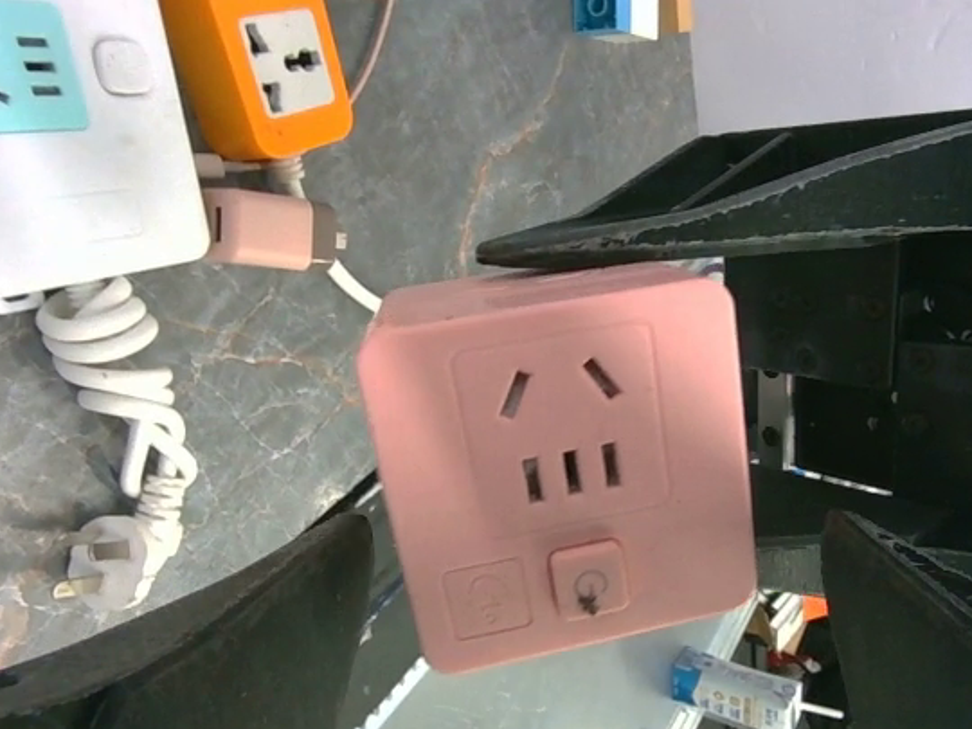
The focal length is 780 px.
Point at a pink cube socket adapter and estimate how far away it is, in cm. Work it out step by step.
Position in the image: (555, 398)
Opposite edges: (385, 489), (741, 418)
Apparent span = √((741 - 385)² + (489 - 418)²) = 363 px
Physical span ≈ 5.8 cm
Depth = focal length · physical span / apparent span = 780 · 5.8 / 363 = 12.5 cm
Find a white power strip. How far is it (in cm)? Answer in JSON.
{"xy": [9, 83], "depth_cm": 21.3}
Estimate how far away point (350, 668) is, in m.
0.133
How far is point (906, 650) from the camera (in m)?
0.104
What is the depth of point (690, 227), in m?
0.146
